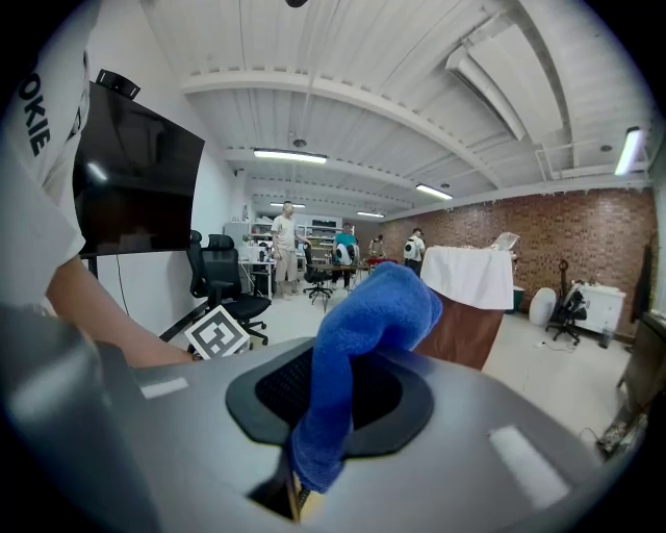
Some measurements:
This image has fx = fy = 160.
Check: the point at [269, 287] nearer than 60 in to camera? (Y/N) N
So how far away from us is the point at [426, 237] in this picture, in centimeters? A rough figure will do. Approximately 459 cm.
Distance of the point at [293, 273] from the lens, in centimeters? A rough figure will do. 310 cm, roughly.
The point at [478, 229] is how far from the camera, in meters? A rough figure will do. Somewhere near 3.01 m.
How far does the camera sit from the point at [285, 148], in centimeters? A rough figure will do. 252 cm from the camera.
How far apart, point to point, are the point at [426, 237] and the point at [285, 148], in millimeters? Straight line: 4586 mm.
